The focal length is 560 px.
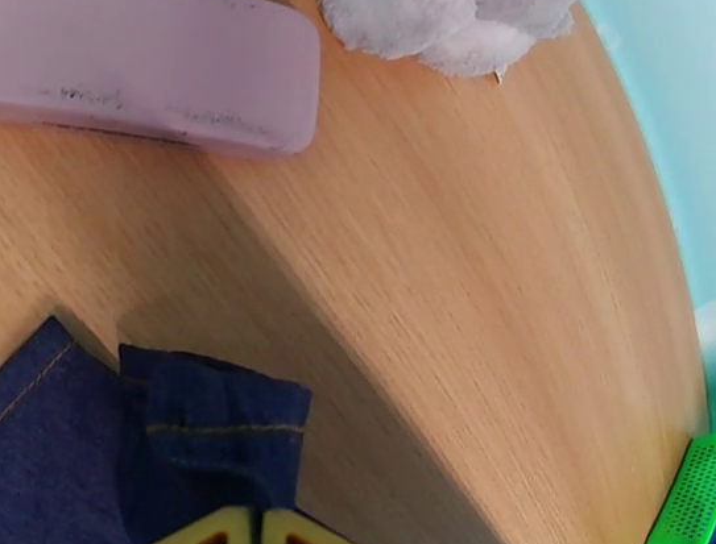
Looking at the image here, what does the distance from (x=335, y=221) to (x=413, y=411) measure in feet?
0.37

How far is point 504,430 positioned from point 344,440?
0.432ft

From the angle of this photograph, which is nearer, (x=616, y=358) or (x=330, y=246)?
(x=330, y=246)

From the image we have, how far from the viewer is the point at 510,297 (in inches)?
13.69

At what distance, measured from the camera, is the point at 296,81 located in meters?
0.22

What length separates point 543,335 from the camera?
0.37 metres

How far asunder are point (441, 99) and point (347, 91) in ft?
0.23

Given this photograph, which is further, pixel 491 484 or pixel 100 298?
pixel 491 484

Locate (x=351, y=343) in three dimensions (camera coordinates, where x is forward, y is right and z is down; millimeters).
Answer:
(272, -3, 35)

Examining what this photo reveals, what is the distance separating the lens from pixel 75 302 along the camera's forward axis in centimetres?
19.4

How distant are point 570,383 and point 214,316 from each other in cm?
29.1

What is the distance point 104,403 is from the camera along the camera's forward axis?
0.20 metres

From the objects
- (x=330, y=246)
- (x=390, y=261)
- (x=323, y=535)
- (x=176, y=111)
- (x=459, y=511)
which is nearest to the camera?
(x=323, y=535)

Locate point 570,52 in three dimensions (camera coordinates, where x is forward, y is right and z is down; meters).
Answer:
(0.416, 0.189, -0.183)

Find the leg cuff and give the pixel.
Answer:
[222, 423]

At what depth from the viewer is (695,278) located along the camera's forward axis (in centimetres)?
61.6

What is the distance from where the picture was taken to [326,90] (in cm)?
26.6

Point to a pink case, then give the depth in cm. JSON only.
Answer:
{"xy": [116, 55], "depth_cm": 17.6}

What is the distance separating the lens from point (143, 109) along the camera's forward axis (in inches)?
7.18
